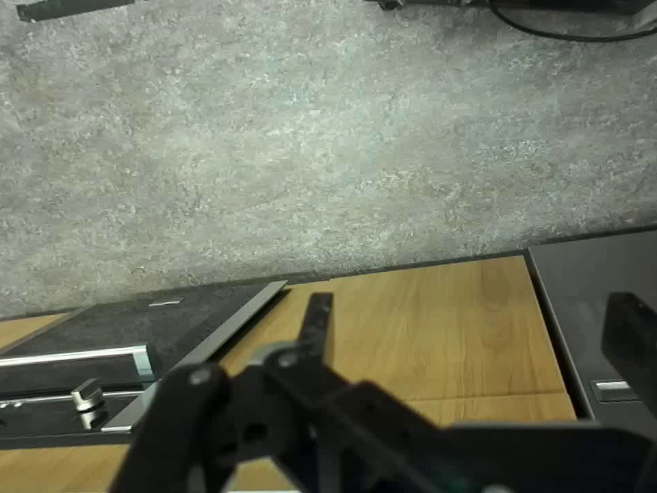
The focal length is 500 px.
Input: Estimate depth: pixel (2, 217). Report lengths in cm. Number only.
Output: 155
Input: Estimate depth: pixel (376, 320). Report lengths in cm. Number only.
Output: 93
Input: Estimate depth: pixel (617, 20). Report lengths in cm. Number only.
Output: 103
Input: Estimate depth: pixel (138, 107). Report lengths in cm. Number only.
Output: 137
Input: Estimate depth: pixel (139, 169). Report lengths in cm. Number only.
Output: 141
Input: Estimate depth: pixel (54, 307). Report lengths in cm. Number only.
Output: 159
